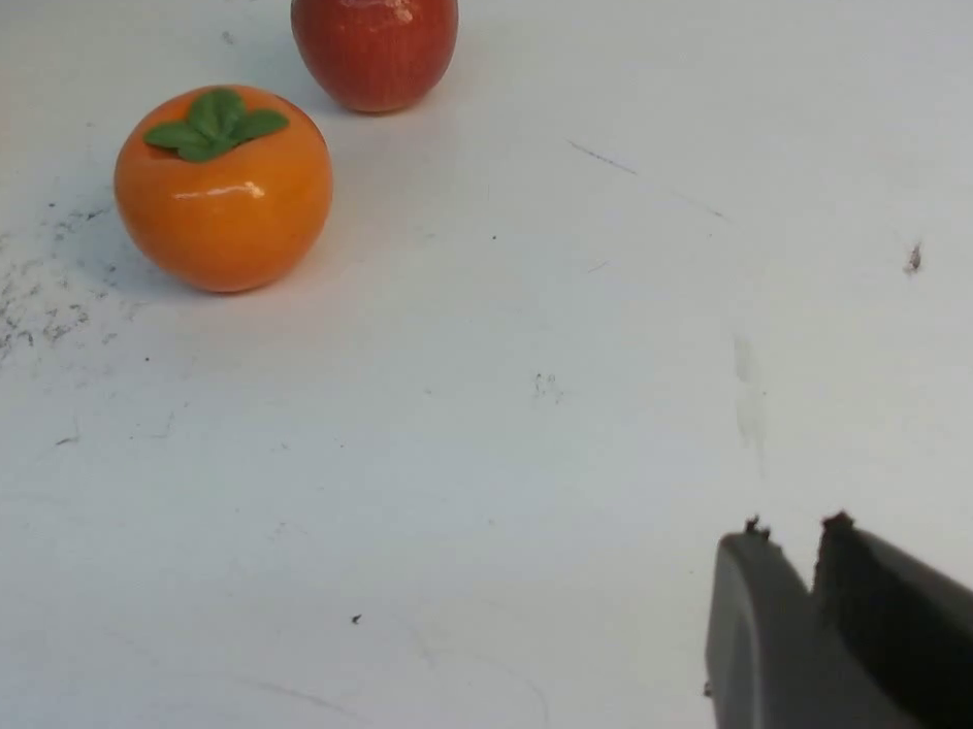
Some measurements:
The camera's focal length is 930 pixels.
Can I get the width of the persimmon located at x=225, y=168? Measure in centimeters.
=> approximately 8.0 cm
